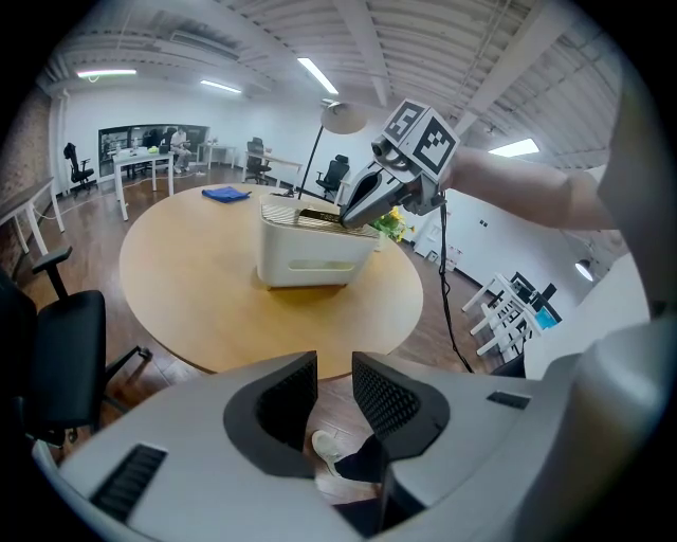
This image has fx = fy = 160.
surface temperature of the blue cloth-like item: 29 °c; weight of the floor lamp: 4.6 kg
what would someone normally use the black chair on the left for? it's for sitting on, usually while working at a desk.
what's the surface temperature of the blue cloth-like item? 29 °c
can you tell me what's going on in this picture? a hand-held gripper with black and white markers is reaching toward a white appliance on a round wooden table in a bright office-like room, seen from a second gripper.
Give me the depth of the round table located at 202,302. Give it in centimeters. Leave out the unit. 19
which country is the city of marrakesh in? morocco
